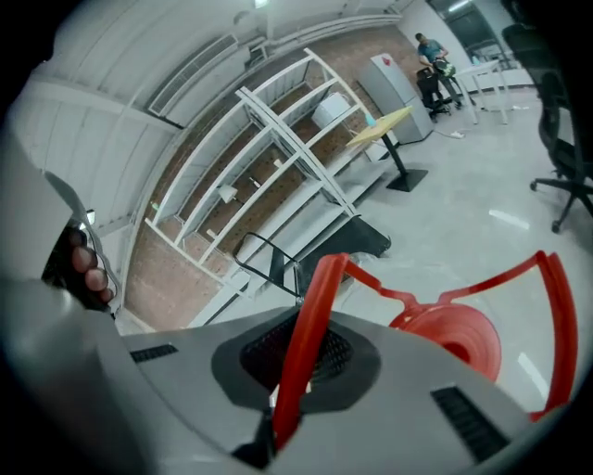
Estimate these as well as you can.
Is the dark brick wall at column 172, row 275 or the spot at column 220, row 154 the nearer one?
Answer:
spot at column 220, row 154
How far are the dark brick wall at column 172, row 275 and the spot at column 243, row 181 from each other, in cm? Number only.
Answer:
271.3
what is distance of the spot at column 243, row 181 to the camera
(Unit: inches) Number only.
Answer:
81.2
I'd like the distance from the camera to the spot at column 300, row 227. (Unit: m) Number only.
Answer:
2.349
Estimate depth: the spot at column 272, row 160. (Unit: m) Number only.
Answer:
2.018
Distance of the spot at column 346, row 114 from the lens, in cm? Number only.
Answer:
131.8
